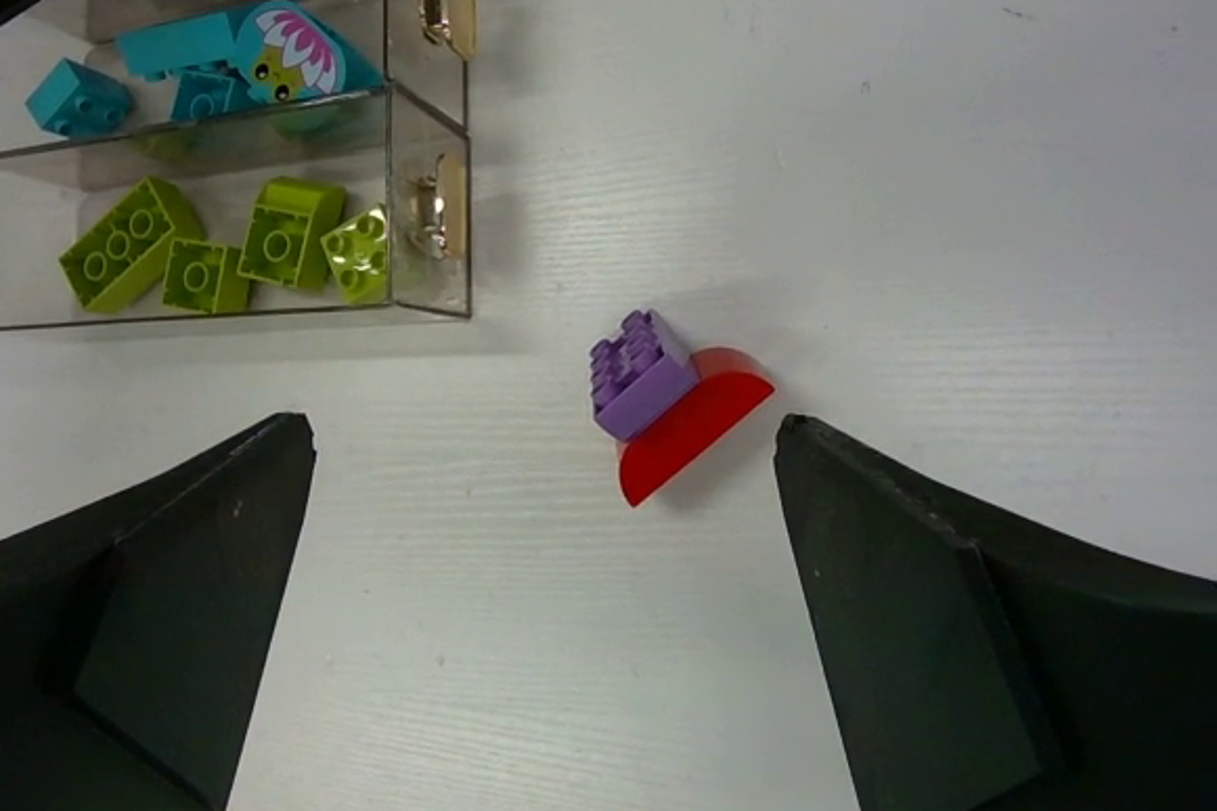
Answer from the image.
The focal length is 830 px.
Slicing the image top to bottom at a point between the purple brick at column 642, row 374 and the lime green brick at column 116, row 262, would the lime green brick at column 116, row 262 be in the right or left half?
left
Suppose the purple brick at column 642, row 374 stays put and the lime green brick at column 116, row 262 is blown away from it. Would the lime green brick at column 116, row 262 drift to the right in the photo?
no
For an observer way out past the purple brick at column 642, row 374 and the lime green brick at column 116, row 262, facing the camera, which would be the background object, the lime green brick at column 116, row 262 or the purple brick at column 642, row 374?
the purple brick
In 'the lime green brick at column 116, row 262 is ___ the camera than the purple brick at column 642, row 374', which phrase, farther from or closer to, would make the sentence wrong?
closer to
